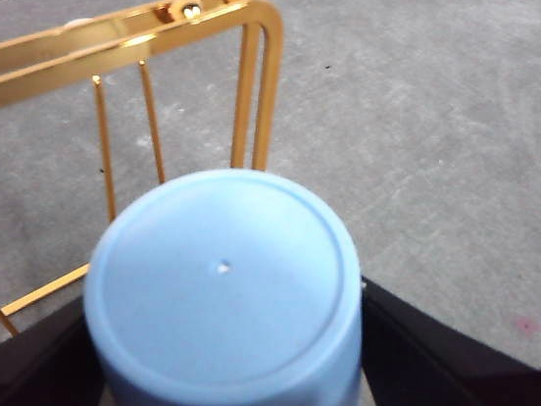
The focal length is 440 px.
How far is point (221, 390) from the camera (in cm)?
7.4
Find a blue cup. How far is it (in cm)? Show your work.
Pixel: (221, 296)
Endpoints: (84, 301), (359, 301)
Apparent span = 359 − 84 = 275 px
True span ≈ 5.3 cm
Depth = focal length × true span ÷ apparent span = 440 × 5.3 ÷ 275 = 8.5 cm
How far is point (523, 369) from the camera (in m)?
0.077
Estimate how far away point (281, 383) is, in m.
0.075
